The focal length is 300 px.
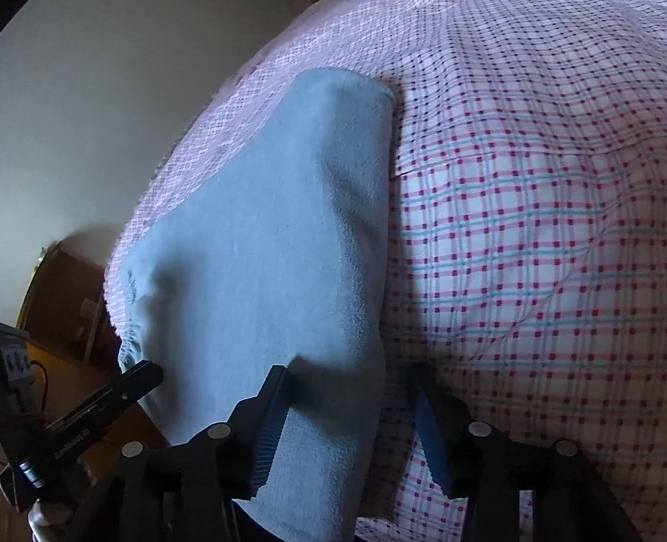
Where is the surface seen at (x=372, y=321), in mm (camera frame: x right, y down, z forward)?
(13, 17, 103)

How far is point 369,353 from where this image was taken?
0.325 feet

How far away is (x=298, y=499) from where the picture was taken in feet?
0.295

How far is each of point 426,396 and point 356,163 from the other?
3.73 inches

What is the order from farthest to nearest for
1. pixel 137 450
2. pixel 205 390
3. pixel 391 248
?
pixel 205 390 > pixel 391 248 > pixel 137 450

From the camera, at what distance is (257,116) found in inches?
10.18

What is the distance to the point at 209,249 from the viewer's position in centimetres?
18.8

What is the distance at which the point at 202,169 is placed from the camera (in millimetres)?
294

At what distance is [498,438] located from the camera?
0.061 meters

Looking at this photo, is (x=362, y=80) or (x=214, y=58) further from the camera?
(x=214, y=58)

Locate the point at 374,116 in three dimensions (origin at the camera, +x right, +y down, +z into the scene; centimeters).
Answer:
(1.8, -7.2, 12.9)

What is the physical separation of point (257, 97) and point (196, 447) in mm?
375

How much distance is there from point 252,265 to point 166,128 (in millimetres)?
1946

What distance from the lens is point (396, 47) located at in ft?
0.518

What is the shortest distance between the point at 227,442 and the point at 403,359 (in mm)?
66

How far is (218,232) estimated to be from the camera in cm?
18.4

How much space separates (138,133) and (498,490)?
6.687 ft

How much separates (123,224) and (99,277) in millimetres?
331

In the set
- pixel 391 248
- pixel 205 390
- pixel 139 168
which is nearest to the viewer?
pixel 391 248

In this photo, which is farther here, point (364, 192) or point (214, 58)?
point (214, 58)

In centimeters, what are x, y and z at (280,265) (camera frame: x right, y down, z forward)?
(-2.4, -0.3, 13.7)

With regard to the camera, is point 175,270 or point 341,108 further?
point 175,270

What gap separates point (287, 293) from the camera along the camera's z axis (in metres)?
0.129
